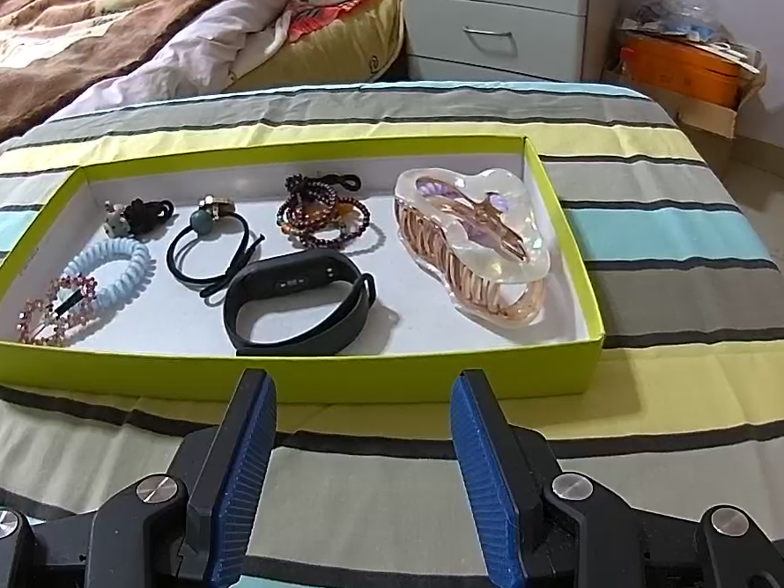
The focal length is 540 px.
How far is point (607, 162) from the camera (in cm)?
32.0
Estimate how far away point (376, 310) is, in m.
0.238
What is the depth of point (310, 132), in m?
0.380
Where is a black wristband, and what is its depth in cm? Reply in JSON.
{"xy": [282, 275], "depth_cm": 24.1}
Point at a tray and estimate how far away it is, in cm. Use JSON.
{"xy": [159, 363], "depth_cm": 18.8}
